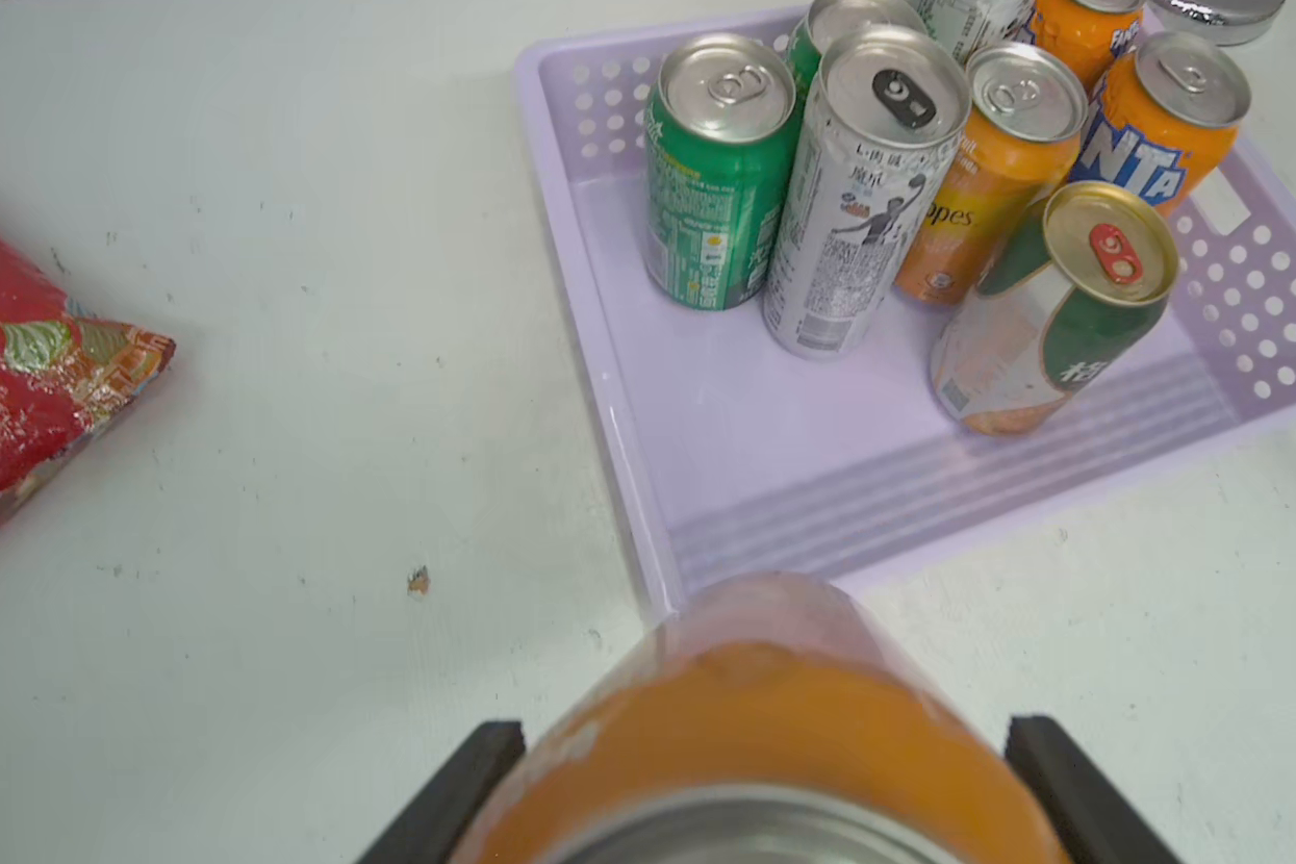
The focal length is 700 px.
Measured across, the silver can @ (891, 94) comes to 5 centimetres.
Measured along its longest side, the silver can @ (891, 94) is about 15 centimetres.
